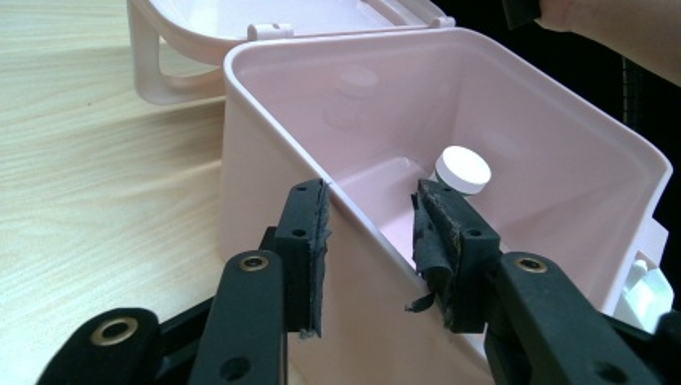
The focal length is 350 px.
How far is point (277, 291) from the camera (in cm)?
6.2
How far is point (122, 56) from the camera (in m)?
0.318
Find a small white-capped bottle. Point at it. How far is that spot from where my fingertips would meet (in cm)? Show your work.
Where the fingertips would meet: at (370, 215), depth ~ 11.4 cm
Small white-capped bottle: at (461, 167), depth ~ 26.0 cm
Forward = object depth - fingertip depth = 26.0 - 11.4 = 14.6 cm
Right of the fingertips ~ 8.1 cm
Down from the fingertips ~ -2.6 cm
Total distance = sqrt(forward**2 + right**2 + down**2) = sqrt(14.6**2 + 8.1**2 + (-2.6)**2) = 16.9 cm
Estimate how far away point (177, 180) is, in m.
0.246
